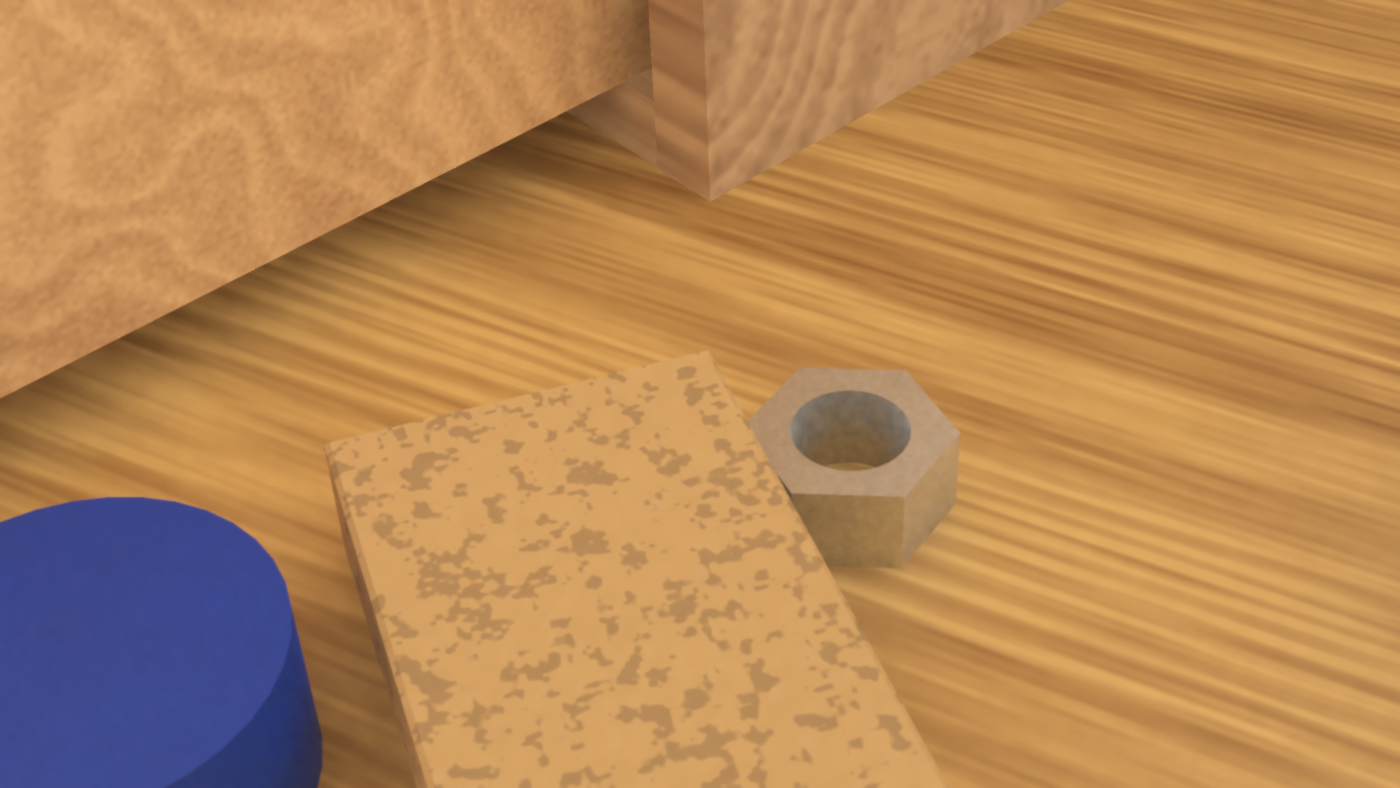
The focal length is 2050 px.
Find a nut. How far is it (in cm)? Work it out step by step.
Location: (865, 434)
Edge pixels: (821, 368), (919, 546)
Size in the image = sqrt((919 - 821)**2 + (546 - 368)**2) = 203 px
Real size ~ 2.9 cm
Depth = focal length * real size / size in the image = 2050 * 2.9 / 203 = 29.3 cm
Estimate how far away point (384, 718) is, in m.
0.261
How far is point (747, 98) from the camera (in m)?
0.337
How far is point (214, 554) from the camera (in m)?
0.250
